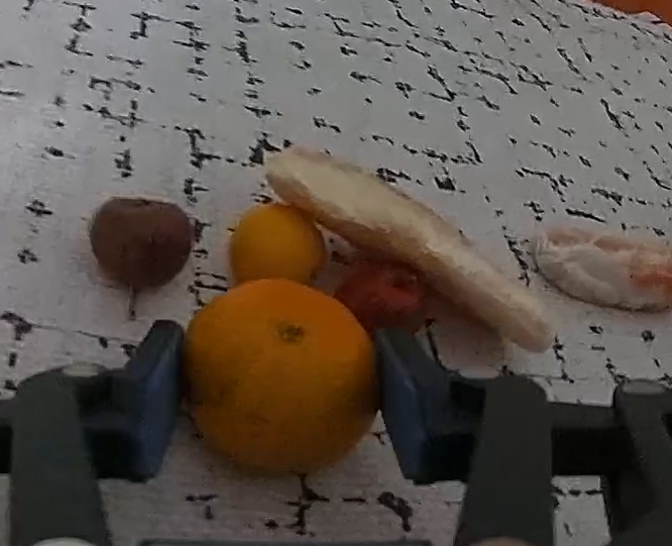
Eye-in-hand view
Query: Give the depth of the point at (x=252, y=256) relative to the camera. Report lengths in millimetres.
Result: 189 millimetres
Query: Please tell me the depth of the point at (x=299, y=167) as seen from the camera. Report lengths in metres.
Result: 0.193 metres
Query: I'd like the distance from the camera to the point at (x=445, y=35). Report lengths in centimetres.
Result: 37.3 centimetres
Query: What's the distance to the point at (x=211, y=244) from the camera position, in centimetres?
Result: 20.6 centimetres
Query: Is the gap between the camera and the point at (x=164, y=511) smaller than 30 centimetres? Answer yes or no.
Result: yes
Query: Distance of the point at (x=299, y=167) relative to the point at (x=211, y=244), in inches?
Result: 1.3 inches
